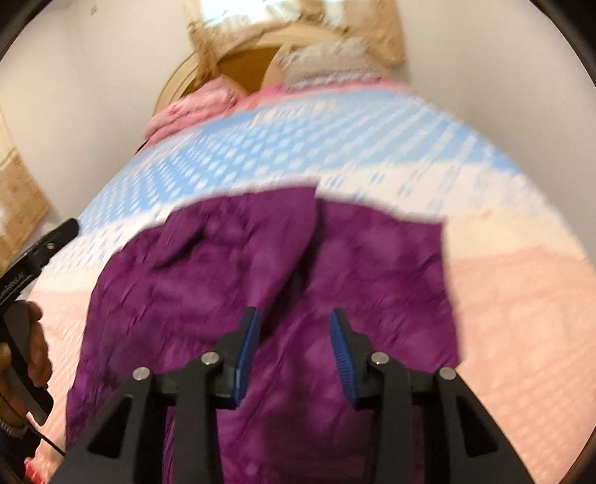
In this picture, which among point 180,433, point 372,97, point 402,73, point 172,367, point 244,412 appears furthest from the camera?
point 402,73

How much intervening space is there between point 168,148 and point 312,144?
718 millimetres

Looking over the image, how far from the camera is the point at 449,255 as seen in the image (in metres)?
0.218

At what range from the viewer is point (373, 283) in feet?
0.622

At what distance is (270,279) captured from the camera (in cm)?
21.6

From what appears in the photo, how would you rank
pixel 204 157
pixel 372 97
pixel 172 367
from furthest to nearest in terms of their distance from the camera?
pixel 372 97
pixel 204 157
pixel 172 367

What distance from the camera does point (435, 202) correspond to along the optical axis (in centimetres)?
27.8

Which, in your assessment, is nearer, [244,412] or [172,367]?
[244,412]

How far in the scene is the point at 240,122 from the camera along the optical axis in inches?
31.38

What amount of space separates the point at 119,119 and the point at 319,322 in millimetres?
2369

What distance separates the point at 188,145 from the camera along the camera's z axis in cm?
76.8

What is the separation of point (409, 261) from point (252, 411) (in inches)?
6.86

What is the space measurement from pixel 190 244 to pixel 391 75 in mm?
1612

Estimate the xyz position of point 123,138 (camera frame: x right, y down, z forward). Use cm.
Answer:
(-160.2, -99.9, 157.5)

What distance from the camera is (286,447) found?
110mm

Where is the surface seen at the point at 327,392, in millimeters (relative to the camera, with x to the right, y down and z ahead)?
(21, 102, 135)

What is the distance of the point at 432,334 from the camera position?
0.141 m

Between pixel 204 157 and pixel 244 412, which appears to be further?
pixel 204 157

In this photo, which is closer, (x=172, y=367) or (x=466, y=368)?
(x=466, y=368)

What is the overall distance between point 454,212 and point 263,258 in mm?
249

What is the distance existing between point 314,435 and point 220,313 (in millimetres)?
136

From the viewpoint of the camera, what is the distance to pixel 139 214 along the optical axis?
450mm

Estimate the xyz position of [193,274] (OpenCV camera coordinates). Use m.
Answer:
(-0.121, 0.037, 0.252)
